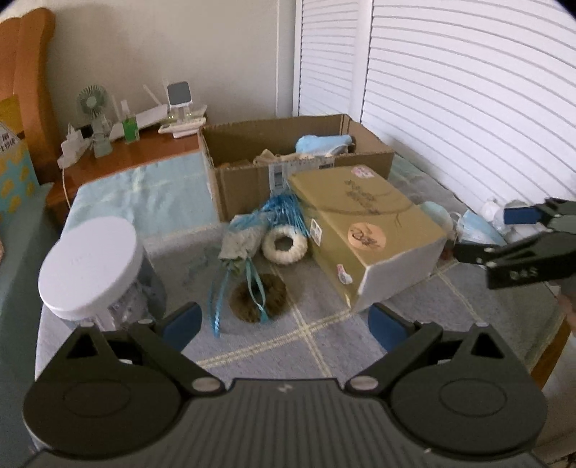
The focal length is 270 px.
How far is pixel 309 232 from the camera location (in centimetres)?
23.6

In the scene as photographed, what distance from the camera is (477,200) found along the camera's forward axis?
12.44 inches

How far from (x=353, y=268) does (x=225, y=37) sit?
34.78 inches

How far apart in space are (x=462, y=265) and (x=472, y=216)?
0.056 metres

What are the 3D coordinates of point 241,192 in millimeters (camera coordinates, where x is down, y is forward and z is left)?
(-48, 262, 44)

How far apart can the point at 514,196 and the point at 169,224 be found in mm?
434

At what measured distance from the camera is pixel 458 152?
325mm

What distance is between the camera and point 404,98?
15.40 inches

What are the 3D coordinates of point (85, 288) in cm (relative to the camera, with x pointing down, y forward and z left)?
(3.0, 13.8, 13.0)

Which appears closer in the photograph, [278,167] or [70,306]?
[70,306]

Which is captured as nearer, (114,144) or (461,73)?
(461,73)

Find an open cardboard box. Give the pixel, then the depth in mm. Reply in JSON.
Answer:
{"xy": [252, 180], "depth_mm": 256}

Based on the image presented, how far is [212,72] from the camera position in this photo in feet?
2.454

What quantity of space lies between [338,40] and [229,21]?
1.293 ft

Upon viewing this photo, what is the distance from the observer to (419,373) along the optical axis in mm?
60

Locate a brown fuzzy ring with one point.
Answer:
(257, 297)

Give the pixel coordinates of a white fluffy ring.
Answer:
(284, 245)

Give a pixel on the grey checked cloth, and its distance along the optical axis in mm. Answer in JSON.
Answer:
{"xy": [324, 346], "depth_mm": 186}

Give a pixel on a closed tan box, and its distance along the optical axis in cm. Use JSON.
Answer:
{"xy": [367, 234], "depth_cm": 18.7}

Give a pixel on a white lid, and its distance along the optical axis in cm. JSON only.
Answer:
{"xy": [90, 263], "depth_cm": 15.2}

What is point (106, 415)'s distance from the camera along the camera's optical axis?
41 millimetres

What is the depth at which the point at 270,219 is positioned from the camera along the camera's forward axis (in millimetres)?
250

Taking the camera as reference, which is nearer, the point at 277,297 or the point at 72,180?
the point at 277,297
